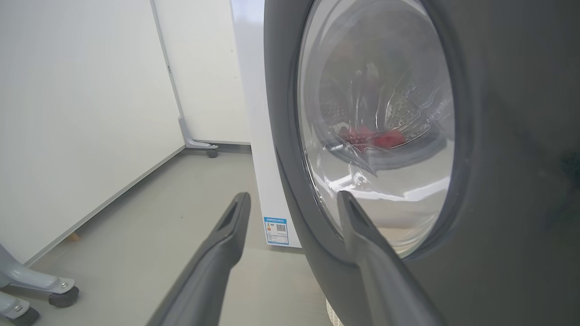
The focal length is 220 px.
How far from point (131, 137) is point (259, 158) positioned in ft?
2.33

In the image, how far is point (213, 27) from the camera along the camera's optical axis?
87.5cm

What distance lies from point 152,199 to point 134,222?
133mm

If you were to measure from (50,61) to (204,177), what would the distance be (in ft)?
2.09

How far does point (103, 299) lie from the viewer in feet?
1.77

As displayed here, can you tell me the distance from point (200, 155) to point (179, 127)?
0.19 m

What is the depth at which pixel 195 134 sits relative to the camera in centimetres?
116.5

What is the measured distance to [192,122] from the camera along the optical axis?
3.712ft

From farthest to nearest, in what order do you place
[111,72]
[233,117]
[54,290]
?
1. [233,117]
2. [111,72]
3. [54,290]

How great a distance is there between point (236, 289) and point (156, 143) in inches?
30.83

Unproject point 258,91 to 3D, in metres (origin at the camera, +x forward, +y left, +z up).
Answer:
(0.421, 0.061, 0.135)

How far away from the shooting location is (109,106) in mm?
790

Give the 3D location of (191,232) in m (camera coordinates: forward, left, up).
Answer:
(0.731, 0.325, -0.230)

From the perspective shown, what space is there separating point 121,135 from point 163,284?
0.61 meters

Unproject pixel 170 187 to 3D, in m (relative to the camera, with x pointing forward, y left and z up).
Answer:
(0.972, 0.528, -0.109)

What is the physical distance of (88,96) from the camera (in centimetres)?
72.0

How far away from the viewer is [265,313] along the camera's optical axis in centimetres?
49.9

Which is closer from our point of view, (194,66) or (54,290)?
(54,290)

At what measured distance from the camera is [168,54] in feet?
3.18

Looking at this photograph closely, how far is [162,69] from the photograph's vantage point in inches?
38.56

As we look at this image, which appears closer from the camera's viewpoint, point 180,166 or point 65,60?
point 65,60

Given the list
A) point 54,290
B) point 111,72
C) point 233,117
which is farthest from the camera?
point 233,117

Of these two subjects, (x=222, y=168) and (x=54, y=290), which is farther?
(x=222, y=168)
